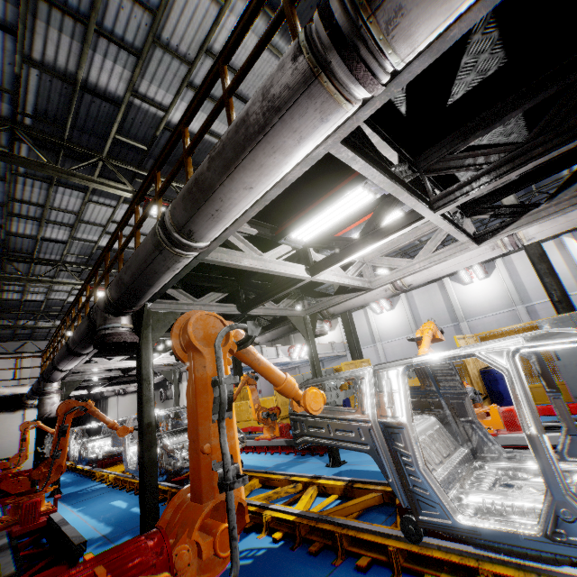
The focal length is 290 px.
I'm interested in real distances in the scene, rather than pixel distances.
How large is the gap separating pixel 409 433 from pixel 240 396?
1511cm

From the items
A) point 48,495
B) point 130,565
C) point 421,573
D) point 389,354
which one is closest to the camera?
point 130,565

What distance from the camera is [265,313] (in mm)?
6477

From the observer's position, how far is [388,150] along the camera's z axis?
3123mm

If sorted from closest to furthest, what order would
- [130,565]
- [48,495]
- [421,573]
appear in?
[130,565] < [421,573] < [48,495]

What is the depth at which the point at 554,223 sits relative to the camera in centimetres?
428

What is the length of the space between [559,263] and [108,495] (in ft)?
90.8

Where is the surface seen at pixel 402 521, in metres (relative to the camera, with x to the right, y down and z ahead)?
(1.10, 2.24, 2.77)

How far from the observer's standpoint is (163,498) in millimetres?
6238

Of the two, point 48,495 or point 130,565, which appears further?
point 48,495

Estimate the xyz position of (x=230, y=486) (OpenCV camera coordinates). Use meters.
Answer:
(-0.31, 1.04, 1.52)

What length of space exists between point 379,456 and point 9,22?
9410 mm

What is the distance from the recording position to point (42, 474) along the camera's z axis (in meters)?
5.65

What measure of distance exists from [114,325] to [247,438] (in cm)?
807

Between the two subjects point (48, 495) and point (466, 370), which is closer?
point (466, 370)

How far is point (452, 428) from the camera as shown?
3865 mm

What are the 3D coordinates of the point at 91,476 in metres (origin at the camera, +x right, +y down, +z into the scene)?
(-7.24, 6.91, 10.61)

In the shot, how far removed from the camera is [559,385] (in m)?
7.93

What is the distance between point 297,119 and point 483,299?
87.1 ft

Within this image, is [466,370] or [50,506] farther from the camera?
[466,370]

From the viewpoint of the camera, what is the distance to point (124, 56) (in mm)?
6301

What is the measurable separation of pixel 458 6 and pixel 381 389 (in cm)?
275

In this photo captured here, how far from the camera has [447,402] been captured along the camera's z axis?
393 centimetres
